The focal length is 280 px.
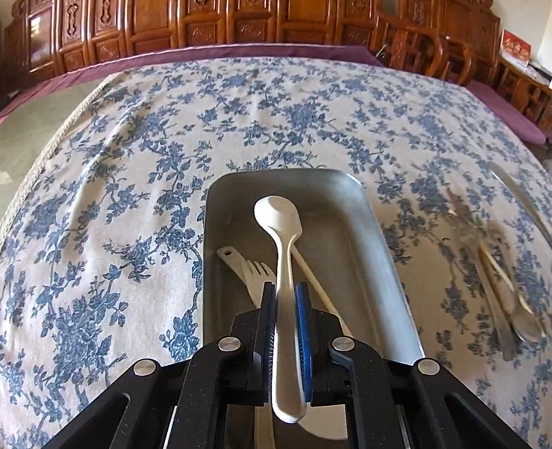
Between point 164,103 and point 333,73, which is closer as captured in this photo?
point 164,103

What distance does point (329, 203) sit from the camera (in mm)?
245

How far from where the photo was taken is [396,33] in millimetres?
816

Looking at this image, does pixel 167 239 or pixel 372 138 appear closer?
pixel 167 239

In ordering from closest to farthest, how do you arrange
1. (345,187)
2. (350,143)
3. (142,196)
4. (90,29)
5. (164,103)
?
1. (345,187)
2. (142,196)
3. (350,143)
4. (164,103)
5. (90,29)

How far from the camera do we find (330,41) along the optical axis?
40.84 inches

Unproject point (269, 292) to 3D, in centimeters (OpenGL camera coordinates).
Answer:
(-0.3, -2.9, -11.3)

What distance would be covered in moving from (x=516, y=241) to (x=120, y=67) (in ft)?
4.359

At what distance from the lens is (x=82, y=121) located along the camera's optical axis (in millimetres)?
376

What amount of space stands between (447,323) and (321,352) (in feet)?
0.594

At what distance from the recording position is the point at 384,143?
0.350 meters

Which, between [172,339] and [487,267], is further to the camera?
[487,267]

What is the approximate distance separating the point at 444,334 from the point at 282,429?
0.494ft

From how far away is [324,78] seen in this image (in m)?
0.490

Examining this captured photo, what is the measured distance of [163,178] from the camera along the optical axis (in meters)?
0.286

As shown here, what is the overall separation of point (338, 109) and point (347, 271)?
289 mm

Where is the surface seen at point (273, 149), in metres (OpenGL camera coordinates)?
(-0.003, 0.090, -0.324)

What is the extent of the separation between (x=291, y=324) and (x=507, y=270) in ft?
0.902

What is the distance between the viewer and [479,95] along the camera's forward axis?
0.851 meters

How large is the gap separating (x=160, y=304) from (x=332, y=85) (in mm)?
463

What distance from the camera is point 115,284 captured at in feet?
0.664

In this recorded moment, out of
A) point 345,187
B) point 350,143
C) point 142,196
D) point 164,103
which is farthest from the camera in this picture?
point 164,103

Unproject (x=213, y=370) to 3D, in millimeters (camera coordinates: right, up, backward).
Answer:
(-18, -41, -68)
